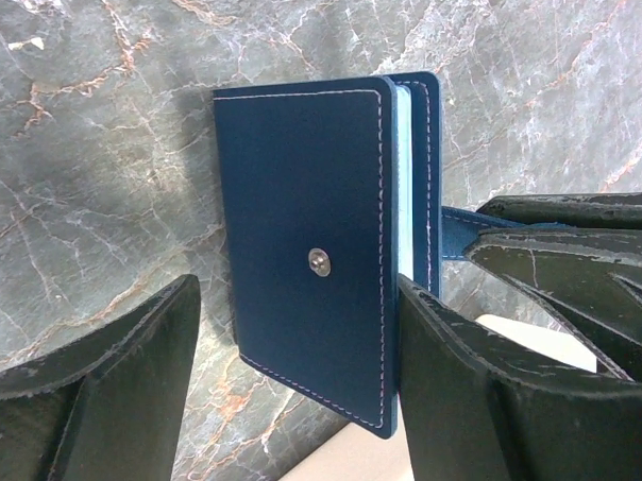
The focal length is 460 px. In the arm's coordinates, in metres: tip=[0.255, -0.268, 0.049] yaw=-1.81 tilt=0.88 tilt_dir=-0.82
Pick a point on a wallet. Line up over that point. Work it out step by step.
Wallet: at (338, 221)
Where the gripper would land: (291, 285)
Offset right in the image ≈ 0.003 m
Offset up in the image ≈ 0.023 m
Image right, in the arm's axes = (cos(yaw), sin(yaw)) = (cos(-1.81), sin(-1.81)) = (-0.237, -0.972)
Image up, in the arm's axes = (-sin(yaw), cos(yaw)) = (0.972, -0.237)
Move = offset right * image right + offset up * image up = 0.003 * (-0.237, -0.972) + 0.023 * (0.972, -0.237) = (0.022, -0.008) m
Goal = tip + move = (0.255, -0.268) + (0.022, -0.008) = (0.277, -0.276) m
Distance to move = sqrt(0.022^2 + (-0.008)^2) = 0.023 m
Already lined up (within 0.02 m)? 0.023 >= 0.02, so no
